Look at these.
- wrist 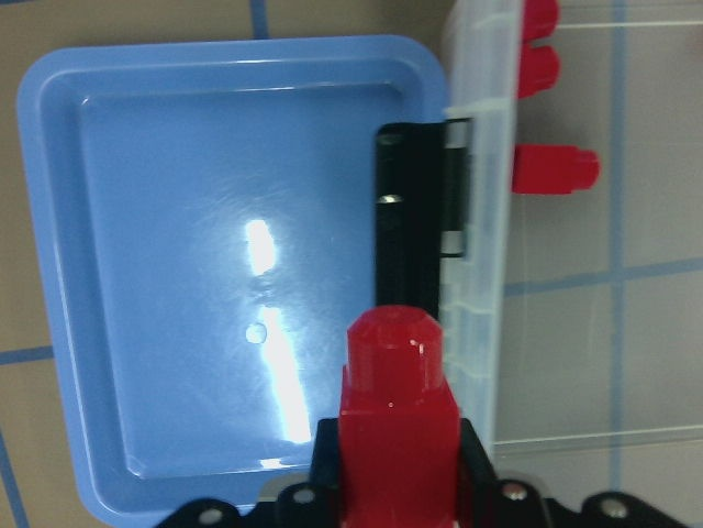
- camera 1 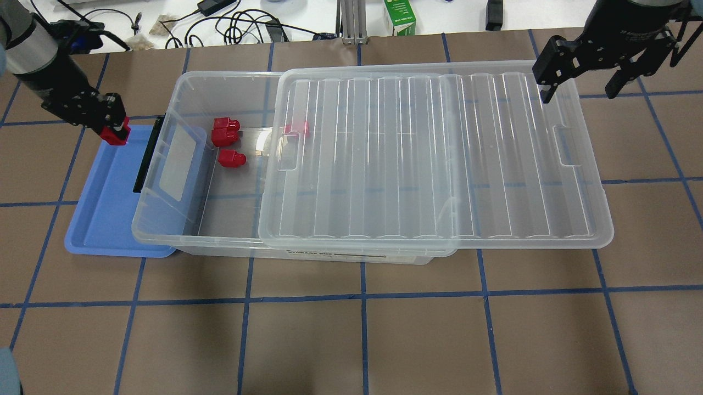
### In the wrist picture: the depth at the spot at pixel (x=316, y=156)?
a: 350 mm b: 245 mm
a

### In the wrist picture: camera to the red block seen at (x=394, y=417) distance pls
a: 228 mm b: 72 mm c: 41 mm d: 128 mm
d

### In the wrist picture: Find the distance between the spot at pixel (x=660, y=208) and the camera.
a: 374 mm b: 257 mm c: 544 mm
a

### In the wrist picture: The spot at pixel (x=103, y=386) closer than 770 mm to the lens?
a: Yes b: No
a

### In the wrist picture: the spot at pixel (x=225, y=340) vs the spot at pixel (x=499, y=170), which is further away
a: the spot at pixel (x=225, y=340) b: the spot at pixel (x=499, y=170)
a

